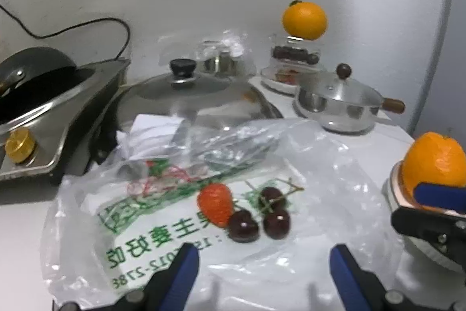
Q: If the wooden handle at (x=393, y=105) is struck on the side facing toward the red strawberry at (x=214, y=199), which way does it get knocked from the camera's view, left or right?
[A] left
[B] right
A: B
Q: If the arm must approach the red strawberry at (x=214, y=199) from the side without crossing over the wooden handle in the image, should it come from the left or right?
[A] left
[B] right
A: A
Q: Moving the wooden handle and the red strawberry at (x=214, y=199) only sideways so that one eclipses the other as seen from the camera, which does the eclipsing, the wooden handle or the red strawberry at (x=214, y=199)?
[A] the wooden handle
[B] the red strawberry
A: B
Q: If the red strawberry at (x=214, y=199) were perfectly sharp in this shot, would any blur on the wooden handle come from it being behind the focus or in front of the focus?
[A] in front of the focus
[B] behind the focus
A: B
Q: If this picture were projected onto a screen, which side would the steel pot at (x=344, y=105) be on for the audience in front: right or left?
[A] left
[B] right
A: B
